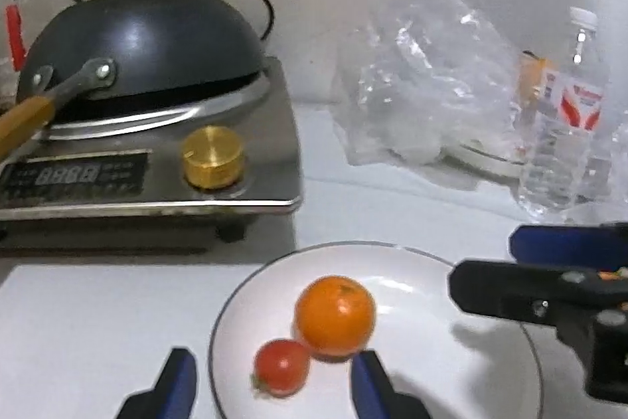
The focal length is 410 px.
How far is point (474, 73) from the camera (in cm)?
31.0
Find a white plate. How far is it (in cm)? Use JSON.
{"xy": [473, 370], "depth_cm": 20.9}
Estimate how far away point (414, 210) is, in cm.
36.6
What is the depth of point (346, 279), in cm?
21.4
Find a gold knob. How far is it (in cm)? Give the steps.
Location: (212, 155)
Edge pixels: (182, 158), (243, 158)
Size in pixels = 243 − 182 = 61 px
True size ≈ 3.7 cm
Distance from the camera = focal length × true size / size in pixels = 410 × 3.7 / 61 = 24.9 cm
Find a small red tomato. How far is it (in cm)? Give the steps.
Location: (281, 362)
Edge pixels: (276, 395), (286, 339)
Size in pixels = √((286 − 276)² + (395 − 339)²) = 57 px
True size ≈ 2.8 cm
Distance from the camera = focal length × true size / size in pixels = 410 × 2.8 / 57 = 20.1 cm
